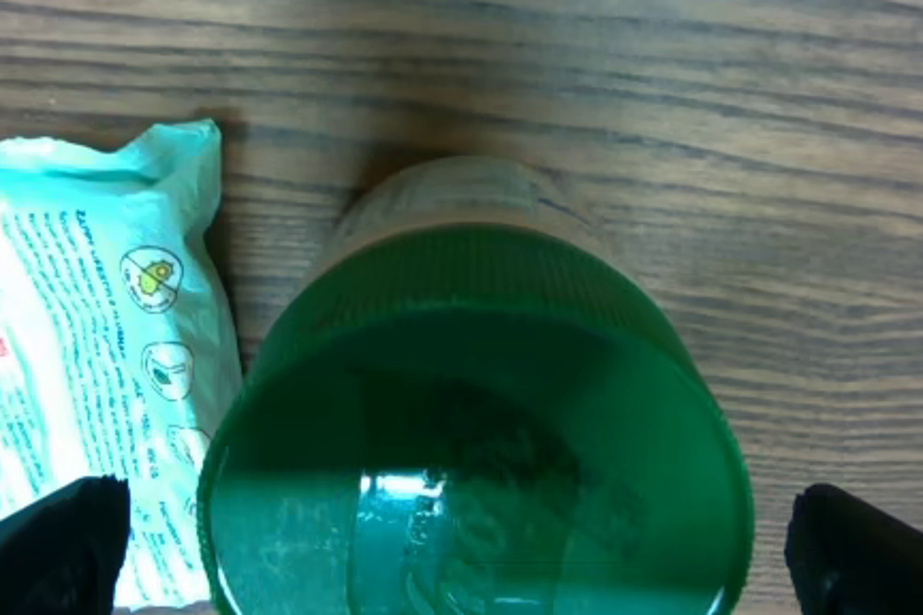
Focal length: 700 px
Tell me the horizontal and vertical moves to align the end effector with the green-lidded bottle.
-> right by 0.1 inches, up by 0.5 inches
